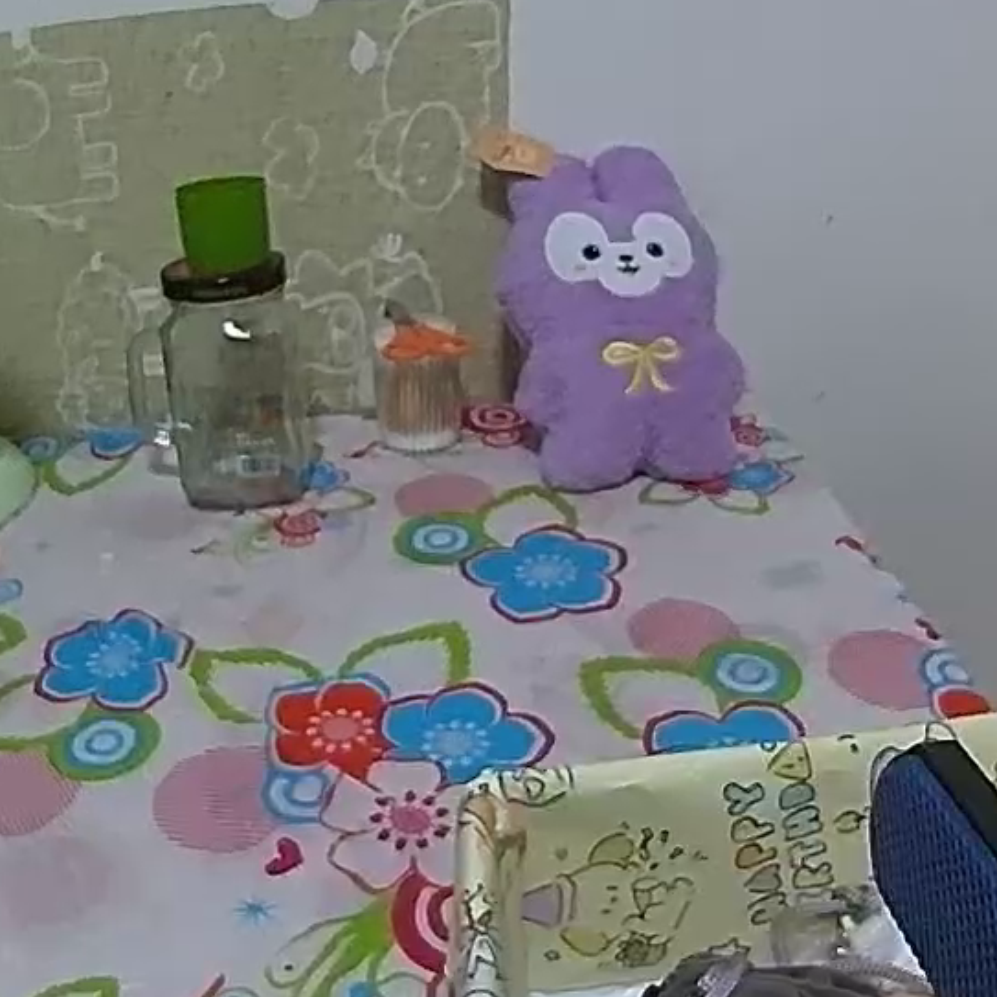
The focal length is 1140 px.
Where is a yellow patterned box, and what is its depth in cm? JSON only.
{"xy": [608, 871], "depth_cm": 29.0}
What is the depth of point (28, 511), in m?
0.673
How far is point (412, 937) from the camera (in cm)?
35.3
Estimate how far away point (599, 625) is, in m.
0.521
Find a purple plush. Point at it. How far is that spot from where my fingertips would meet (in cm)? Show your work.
Where the fingertips would meet: at (410, 739), depth ≈ 12.9 cm
Purple plush: at (608, 267), depth ≈ 65.5 cm
Forward = object depth - fingertip depth = 65.5 - 12.9 = 52.6 cm
Right of the fingertips ≈ 12.1 cm
Down from the fingertips ≈ -13.1 cm
Total distance = √(forward² + right² + down²) = √(52.6² + 12.1² + (-13.1)²) = 55.5 cm
